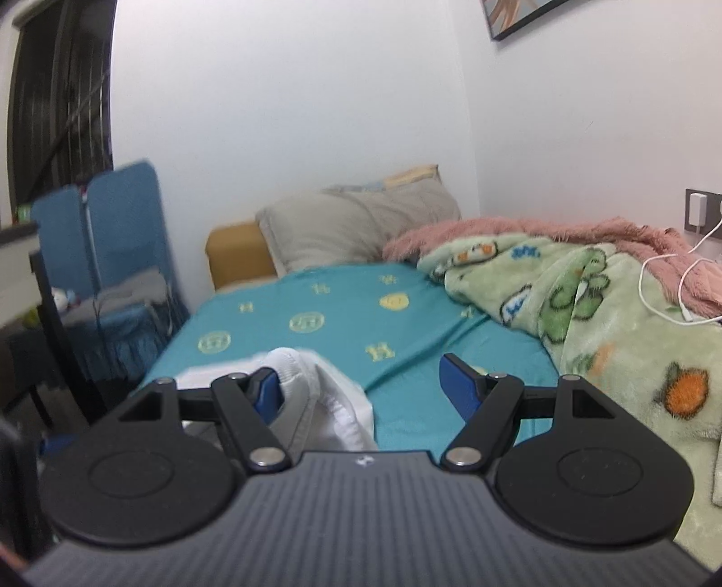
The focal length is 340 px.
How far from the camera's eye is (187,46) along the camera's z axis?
0.974 metres

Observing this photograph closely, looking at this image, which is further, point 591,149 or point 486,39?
point 486,39

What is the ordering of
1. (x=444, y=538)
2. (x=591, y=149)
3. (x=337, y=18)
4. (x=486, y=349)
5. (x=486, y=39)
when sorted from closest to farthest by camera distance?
(x=444, y=538), (x=486, y=349), (x=591, y=149), (x=486, y=39), (x=337, y=18)

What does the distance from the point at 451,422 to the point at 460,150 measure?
1.190 metres

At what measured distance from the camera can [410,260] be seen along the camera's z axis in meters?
0.985

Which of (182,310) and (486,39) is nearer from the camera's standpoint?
(486,39)

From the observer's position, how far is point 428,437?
345mm

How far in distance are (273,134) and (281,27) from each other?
47.5cm

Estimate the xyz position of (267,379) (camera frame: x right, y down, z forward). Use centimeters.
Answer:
(-3.3, 3.3, 10.3)

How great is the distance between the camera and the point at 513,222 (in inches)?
30.94

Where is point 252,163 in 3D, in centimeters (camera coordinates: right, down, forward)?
(-43.1, -43.7, 116.1)

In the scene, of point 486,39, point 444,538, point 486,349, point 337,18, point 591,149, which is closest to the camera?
point 444,538

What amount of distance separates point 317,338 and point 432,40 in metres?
1.285

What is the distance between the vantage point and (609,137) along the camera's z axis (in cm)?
59.6

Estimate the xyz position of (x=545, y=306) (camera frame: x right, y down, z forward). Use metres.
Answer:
(0.279, 0.043, 0.473)

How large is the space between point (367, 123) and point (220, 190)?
619 mm

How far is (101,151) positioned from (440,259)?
1458 millimetres

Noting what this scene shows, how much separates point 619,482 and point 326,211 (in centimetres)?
107.0

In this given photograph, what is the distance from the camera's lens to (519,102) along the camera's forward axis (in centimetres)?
91.0

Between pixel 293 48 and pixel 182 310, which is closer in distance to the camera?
pixel 293 48

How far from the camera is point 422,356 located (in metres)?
0.521

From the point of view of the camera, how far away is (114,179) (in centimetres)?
103.4

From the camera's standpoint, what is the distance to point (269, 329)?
0.666m
